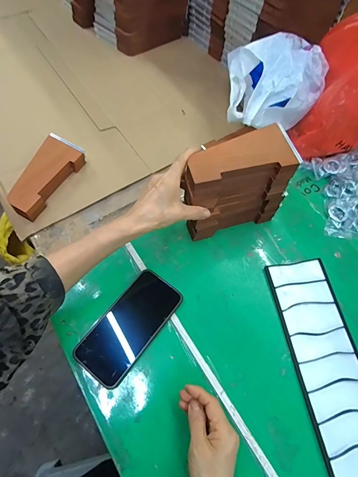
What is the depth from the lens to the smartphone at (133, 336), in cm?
41.9
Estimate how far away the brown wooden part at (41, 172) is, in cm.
50.8
